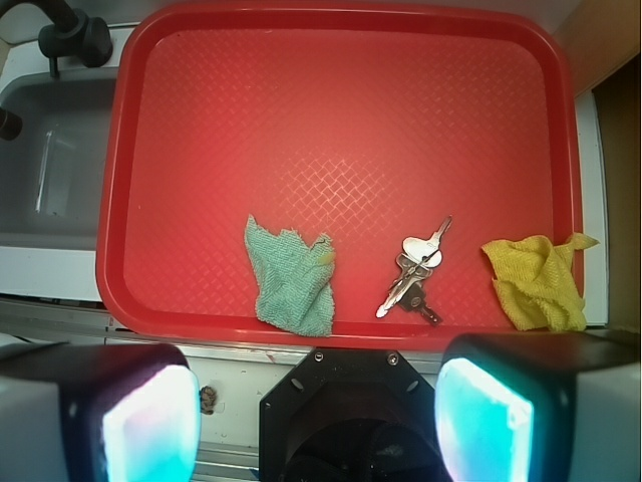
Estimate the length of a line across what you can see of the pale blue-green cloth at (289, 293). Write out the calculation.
True size ≈ 8.4 cm
Endpoints: (289, 230), (289, 331)
Apparent size = 331 - 230 = 101 px
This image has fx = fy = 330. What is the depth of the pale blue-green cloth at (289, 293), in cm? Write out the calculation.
Distance = focal length · true size / apparent size = 330 · 8.4 / 101 = 27.4 cm
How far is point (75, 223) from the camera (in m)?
0.315
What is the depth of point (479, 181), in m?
0.290
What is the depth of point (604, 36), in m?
0.255
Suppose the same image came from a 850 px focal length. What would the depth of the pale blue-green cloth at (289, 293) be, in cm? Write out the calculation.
Distance = focal length · true size / apparent size = 850 · 8.4 / 101 = 70.7 cm
